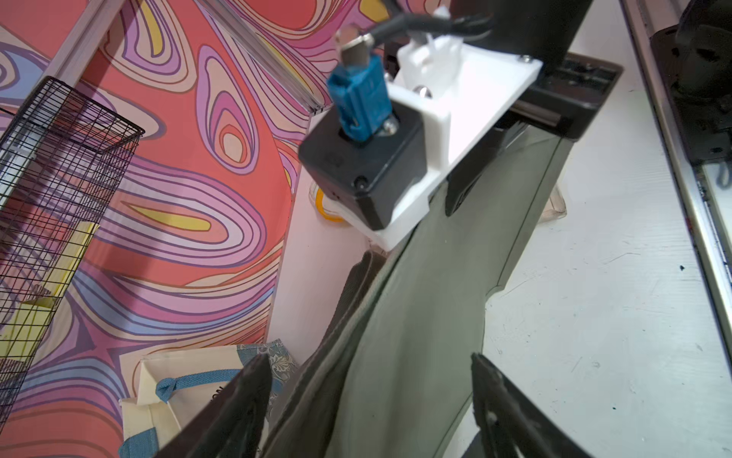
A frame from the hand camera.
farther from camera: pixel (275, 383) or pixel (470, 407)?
pixel (275, 383)

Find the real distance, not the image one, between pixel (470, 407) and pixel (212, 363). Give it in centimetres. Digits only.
43

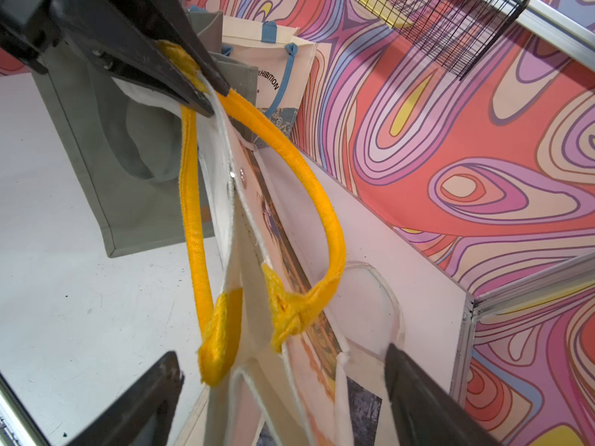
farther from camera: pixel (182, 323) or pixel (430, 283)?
pixel (430, 283)

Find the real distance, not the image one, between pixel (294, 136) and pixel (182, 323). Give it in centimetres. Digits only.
60

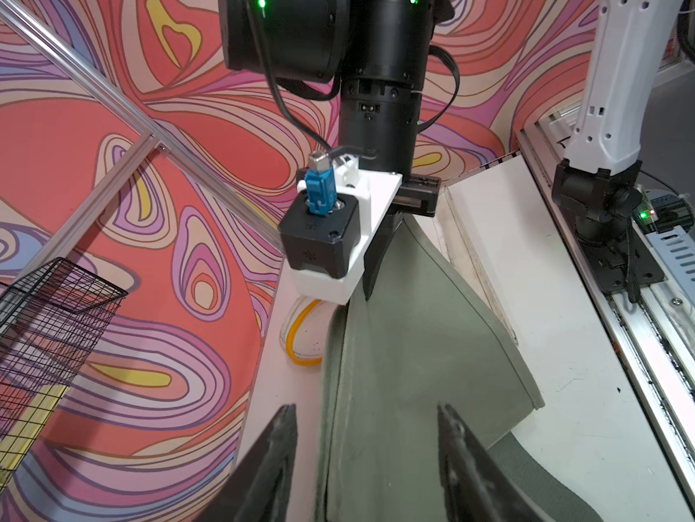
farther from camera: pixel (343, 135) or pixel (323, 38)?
pixel (343, 135)

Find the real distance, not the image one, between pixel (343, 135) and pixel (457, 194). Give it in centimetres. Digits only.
52

